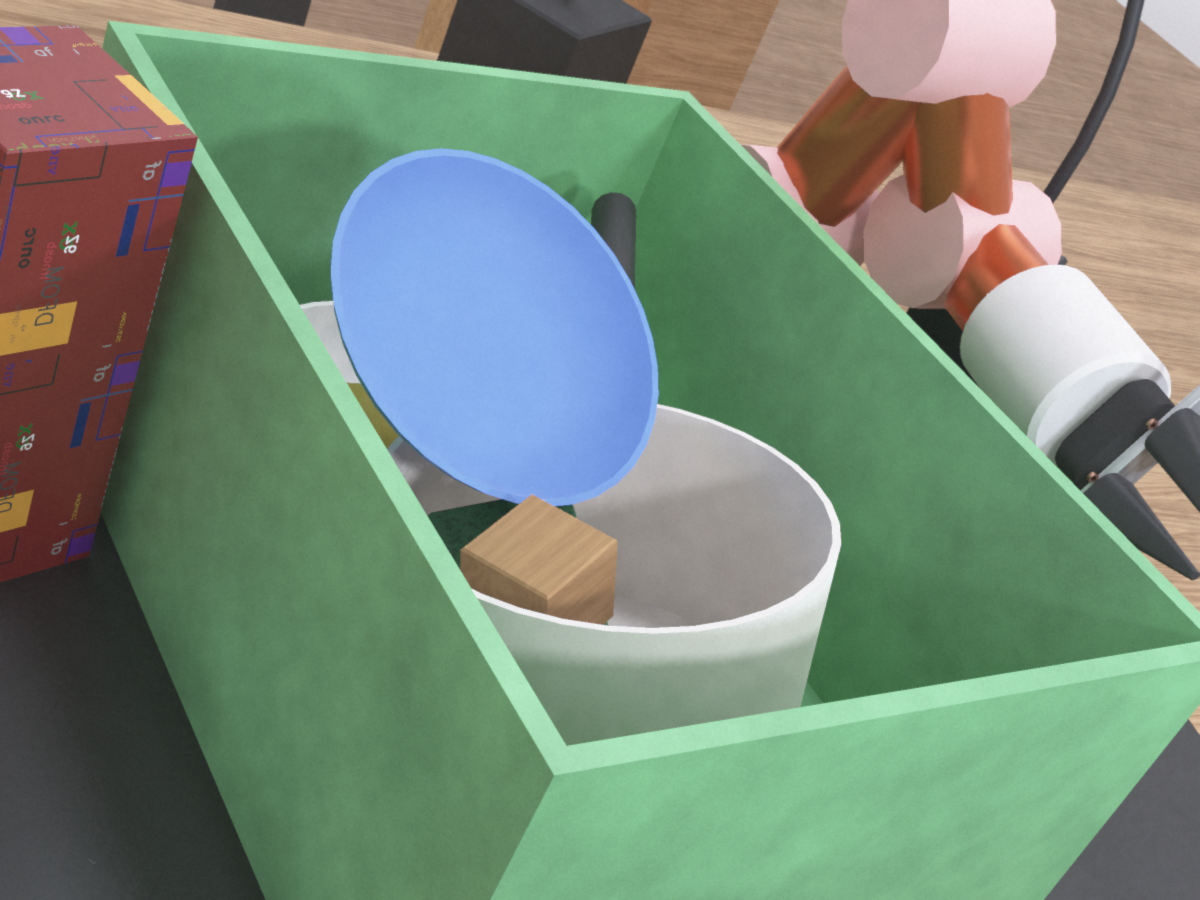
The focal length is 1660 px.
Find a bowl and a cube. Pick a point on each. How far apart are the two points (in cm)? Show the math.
Bowl: at (493, 327), depth ≈ 65.9 cm
Cube: at (544, 563), depth ≈ 56.0 cm
Difference in the image plane ≈ 9.0 cm
Depth difference = 65.9 - 56.0 = 9.9 cm
Distance = √(difference in the image plane² + depth difference²) = √(9.0² + 9.9²) = 13.4 cm
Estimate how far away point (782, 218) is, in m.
0.776
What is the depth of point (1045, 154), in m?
4.624
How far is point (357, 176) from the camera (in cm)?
76.8
